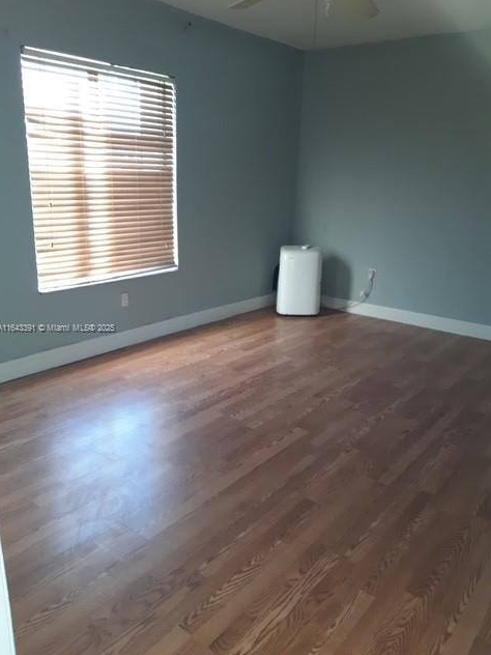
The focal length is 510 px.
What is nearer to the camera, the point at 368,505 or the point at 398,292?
the point at 368,505

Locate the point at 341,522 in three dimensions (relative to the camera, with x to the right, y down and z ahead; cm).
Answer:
(38, 78, 204)

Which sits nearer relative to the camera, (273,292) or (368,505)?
(368,505)

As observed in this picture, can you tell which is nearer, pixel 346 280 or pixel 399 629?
pixel 399 629

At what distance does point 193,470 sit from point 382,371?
1.79 m

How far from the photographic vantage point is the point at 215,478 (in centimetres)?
230

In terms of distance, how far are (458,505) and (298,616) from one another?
36.9 inches

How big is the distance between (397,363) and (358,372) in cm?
40

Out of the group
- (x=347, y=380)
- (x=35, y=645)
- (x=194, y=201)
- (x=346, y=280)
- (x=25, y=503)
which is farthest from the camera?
(x=346, y=280)

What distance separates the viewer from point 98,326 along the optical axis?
3.79m

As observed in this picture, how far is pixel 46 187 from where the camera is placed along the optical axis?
3.27 meters

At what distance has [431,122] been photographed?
14.3ft

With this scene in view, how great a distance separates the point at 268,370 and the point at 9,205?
1.97 meters

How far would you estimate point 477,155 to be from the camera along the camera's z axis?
4210 millimetres

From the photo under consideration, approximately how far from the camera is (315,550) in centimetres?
188

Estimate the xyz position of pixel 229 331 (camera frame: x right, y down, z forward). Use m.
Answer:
(-0.14, 0.03, 4.48)

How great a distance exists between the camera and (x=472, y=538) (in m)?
1.97

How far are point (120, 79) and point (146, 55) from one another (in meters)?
0.28

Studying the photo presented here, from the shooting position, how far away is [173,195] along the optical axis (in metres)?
4.13

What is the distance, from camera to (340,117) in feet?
16.0

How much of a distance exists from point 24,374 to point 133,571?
2012 mm

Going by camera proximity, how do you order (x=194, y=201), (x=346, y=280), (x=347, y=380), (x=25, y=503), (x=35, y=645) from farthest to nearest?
(x=346, y=280)
(x=194, y=201)
(x=347, y=380)
(x=25, y=503)
(x=35, y=645)

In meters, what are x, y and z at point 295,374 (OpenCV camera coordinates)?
(0.35, 0.33, 3.52)
